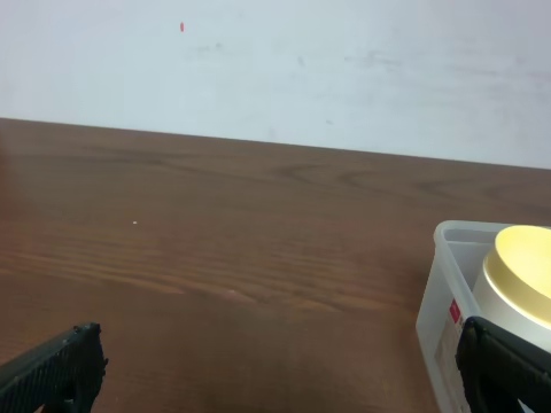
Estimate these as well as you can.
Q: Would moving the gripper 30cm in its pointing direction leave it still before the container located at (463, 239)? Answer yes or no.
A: No.
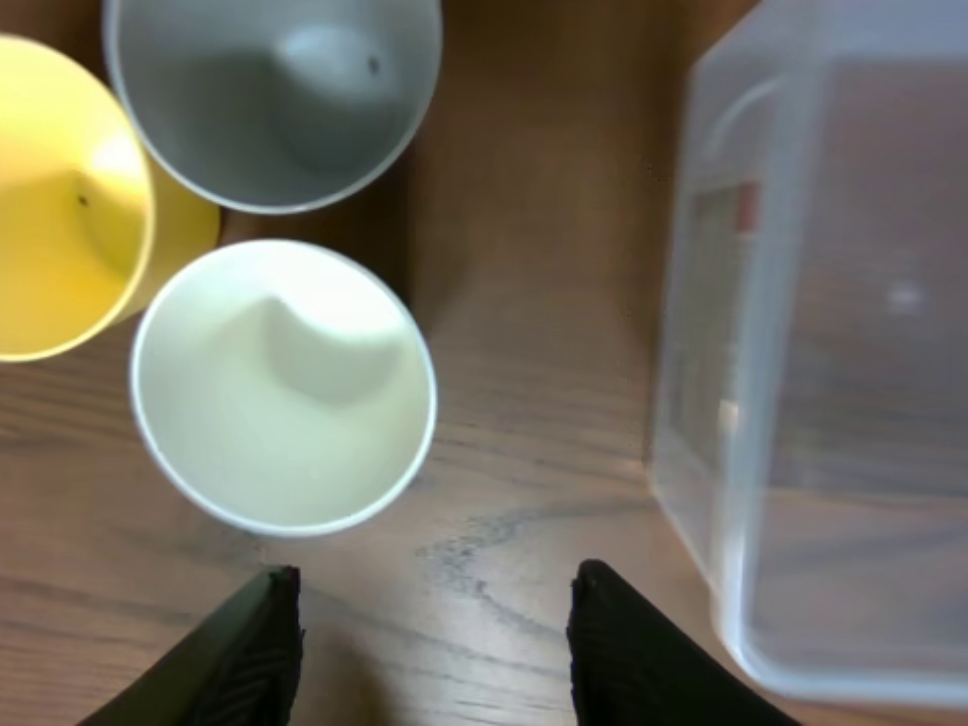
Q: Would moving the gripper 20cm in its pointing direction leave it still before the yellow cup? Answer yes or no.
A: No.
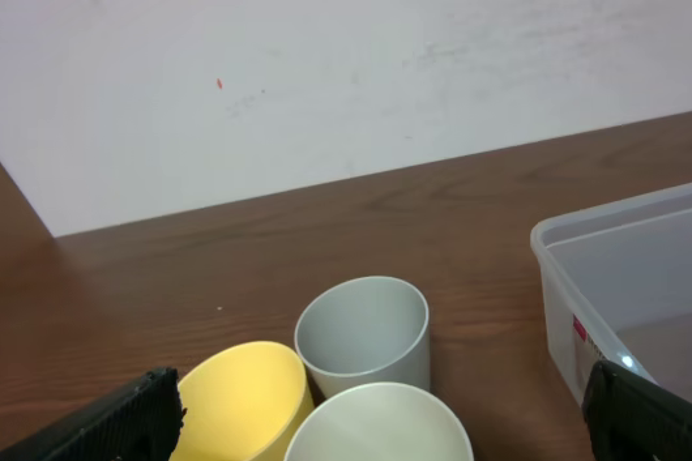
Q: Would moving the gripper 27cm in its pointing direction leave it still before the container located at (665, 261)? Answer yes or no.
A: No.
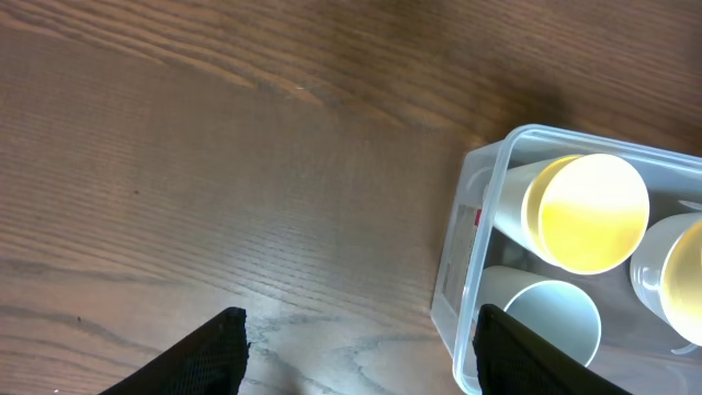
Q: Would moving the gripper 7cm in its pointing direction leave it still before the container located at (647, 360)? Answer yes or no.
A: Yes.
